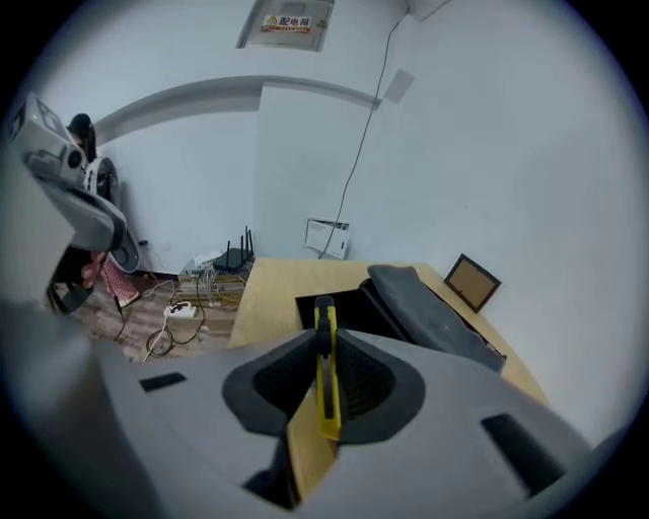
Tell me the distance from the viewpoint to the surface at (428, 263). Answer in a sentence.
It's about 537 mm away.
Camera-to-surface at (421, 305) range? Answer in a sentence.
It's roughly 213 mm from the lens.
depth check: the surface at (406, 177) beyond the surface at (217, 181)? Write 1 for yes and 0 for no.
0
